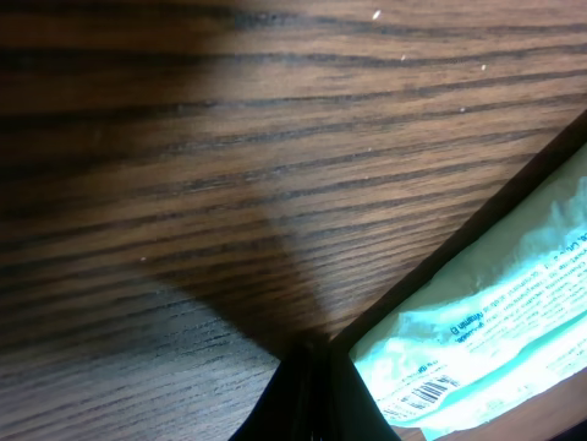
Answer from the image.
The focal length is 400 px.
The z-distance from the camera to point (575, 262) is 0.080m.
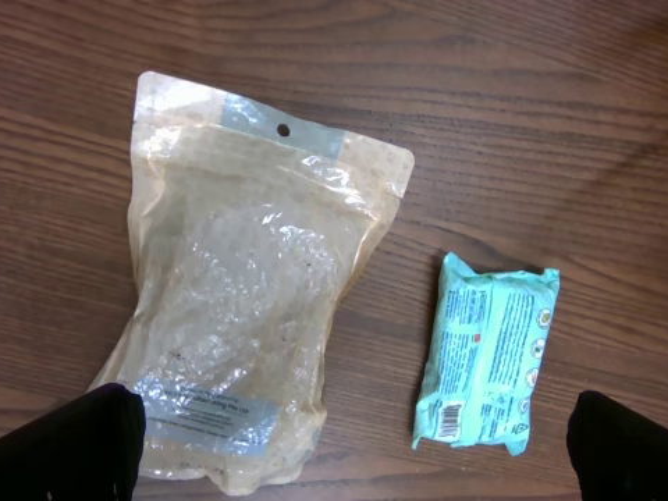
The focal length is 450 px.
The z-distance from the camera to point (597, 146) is 0.299m.
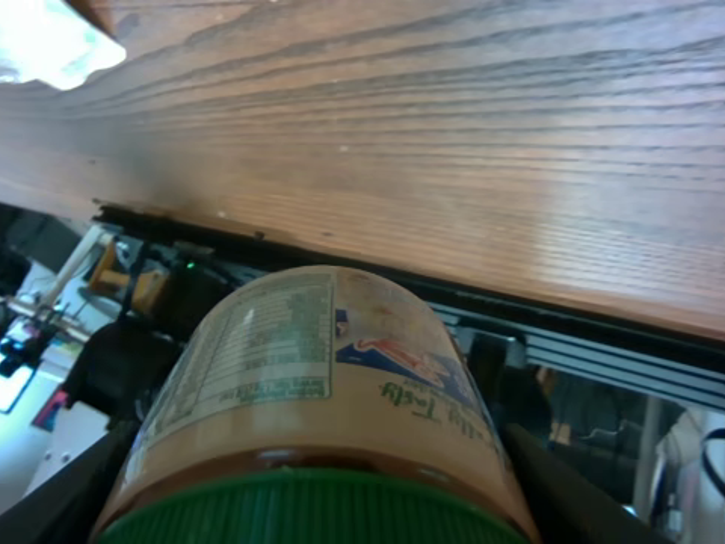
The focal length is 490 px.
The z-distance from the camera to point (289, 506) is 0.058m.
